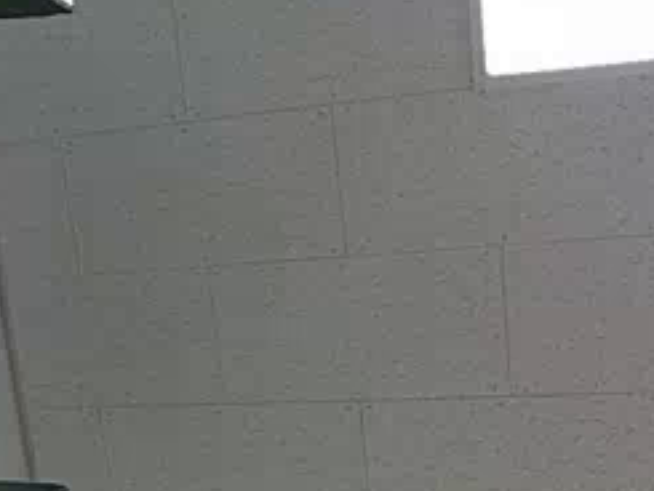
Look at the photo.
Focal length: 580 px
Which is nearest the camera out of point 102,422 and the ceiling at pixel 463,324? the ceiling at pixel 463,324
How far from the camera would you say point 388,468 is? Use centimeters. about 118 centimeters
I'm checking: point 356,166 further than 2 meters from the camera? no
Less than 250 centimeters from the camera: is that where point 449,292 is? yes
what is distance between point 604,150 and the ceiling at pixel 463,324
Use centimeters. about 41 centimeters
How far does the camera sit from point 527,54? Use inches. about 40 inches
